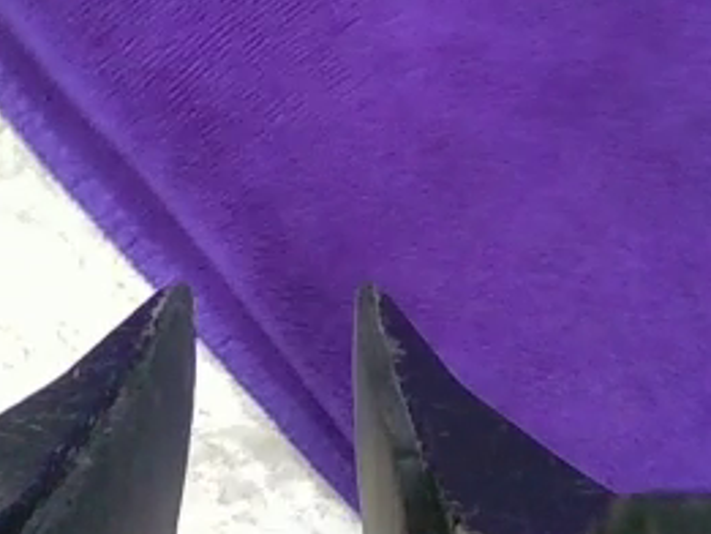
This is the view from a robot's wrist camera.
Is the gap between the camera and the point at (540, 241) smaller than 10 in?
Yes.
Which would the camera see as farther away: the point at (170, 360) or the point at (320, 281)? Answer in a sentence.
Ranking the point at (170, 360) and the point at (320, 281) by depth, the farther comes out as the point at (320, 281).
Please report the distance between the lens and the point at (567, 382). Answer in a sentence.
The distance between the lens and the point at (567, 382) is 8.7 in.
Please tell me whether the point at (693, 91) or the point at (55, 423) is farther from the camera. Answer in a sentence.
Comparing how far the point at (693, 91) and the point at (55, 423) are from the camera, the farther is the point at (693, 91).
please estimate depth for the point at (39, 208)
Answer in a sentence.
In this image, the depth of the point at (39, 208) is roughly 7.8 in.
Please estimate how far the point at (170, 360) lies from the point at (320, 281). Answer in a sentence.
Between the point at (170, 360) and the point at (320, 281), the distance is 2.9 in.
